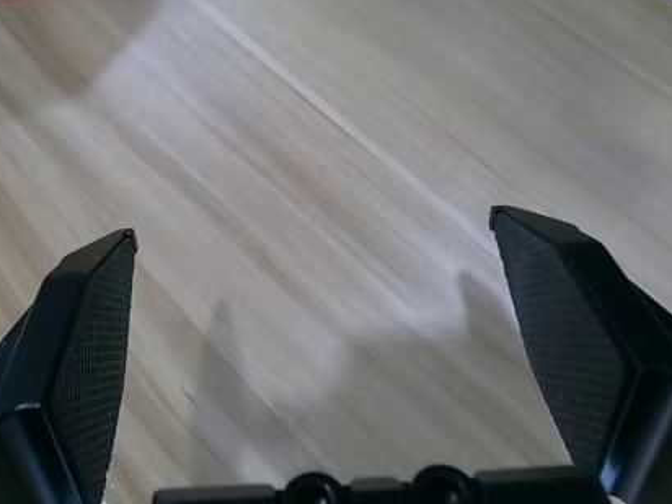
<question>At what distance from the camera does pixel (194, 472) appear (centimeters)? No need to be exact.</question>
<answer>Approx. 20 centimeters.</answer>
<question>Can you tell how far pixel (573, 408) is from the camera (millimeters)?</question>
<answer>Approx. 102 millimeters.</answer>
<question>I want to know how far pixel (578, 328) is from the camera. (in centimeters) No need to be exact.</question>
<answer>Approx. 10 centimeters.</answer>
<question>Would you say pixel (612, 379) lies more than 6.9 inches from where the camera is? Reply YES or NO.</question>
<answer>NO.</answer>
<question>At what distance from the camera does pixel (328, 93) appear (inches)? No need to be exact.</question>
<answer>Approx. 8 inches.</answer>
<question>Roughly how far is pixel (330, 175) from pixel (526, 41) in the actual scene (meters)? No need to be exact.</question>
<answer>Approx. 0.07 meters.</answer>
